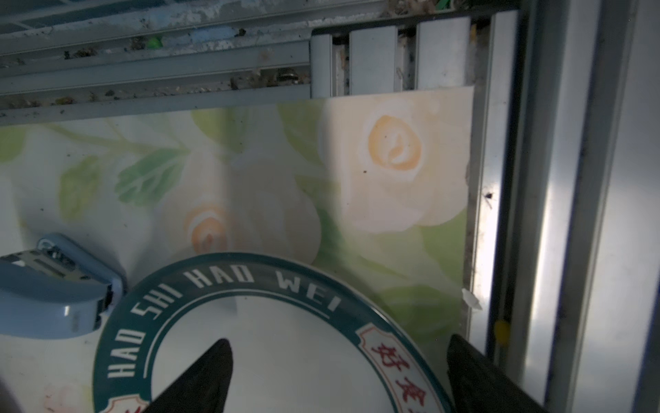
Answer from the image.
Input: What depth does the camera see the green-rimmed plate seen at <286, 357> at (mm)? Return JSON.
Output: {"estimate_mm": 116}
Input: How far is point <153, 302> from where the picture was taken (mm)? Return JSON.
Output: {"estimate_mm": 112}
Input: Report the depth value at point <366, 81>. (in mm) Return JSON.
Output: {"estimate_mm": 96}
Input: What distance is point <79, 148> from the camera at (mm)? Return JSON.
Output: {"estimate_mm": 123}
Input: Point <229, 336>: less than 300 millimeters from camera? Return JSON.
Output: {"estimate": true}
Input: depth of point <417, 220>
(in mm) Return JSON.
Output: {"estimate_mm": 98}
